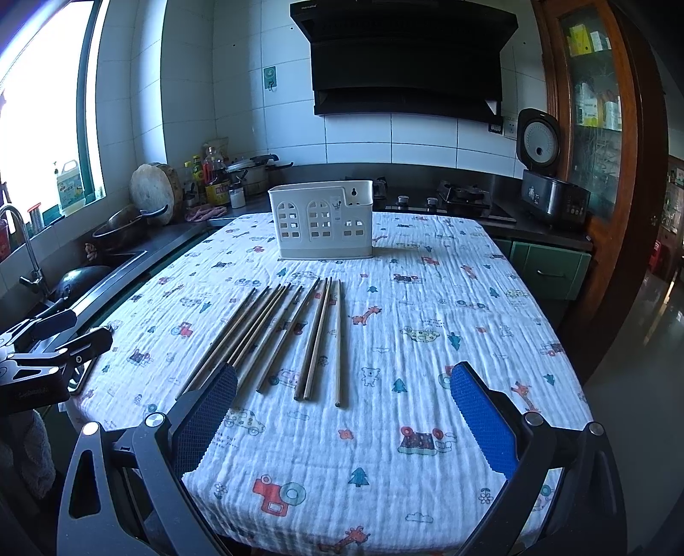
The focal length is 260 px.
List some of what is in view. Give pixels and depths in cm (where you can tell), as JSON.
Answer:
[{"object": "stove", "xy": [461, 199], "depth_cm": 92.9}, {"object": "sink", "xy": [107, 260]}]

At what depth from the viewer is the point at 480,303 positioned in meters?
0.369

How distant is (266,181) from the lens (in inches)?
47.76

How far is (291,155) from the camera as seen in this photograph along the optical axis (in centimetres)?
124.5

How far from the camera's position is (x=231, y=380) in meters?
0.101

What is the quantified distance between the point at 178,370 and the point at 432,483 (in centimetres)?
30.9

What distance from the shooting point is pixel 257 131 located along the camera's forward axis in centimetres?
119.1

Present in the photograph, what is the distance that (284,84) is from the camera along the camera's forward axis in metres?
1.022

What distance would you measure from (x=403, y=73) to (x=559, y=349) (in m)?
1.192

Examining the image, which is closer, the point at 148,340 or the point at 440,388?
the point at 440,388

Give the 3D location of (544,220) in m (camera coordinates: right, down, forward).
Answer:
(0.798, -0.277, 0.778)

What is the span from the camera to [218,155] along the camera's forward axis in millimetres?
999

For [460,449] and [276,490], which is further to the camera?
[460,449]

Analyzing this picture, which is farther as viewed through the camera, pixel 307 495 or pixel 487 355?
pixel 487 355

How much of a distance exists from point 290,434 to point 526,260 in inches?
35.18

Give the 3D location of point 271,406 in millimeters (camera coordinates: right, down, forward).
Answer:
(-70, 116, 241)

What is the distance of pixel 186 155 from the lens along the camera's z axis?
1026 millimetres

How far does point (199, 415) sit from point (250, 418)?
181mm
